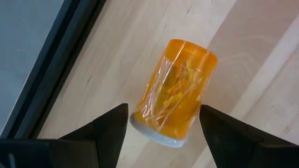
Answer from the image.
<question>How much jaw opening does the orange bottle at pixel (174, 88) require (millimetres)?</question>
<answer>About 39 mm, judging by the image.</answer>
<question>Okay, and how long is the orange bottle at pixel (174, 88) (millimetres)?</question>
<answer>Roughly 69 mm.</answer>
<question>Let me know the depth of the orange bottle at pixel (174, 88). [millimetres]</question>
<answer>That's 99 mm.</answer>
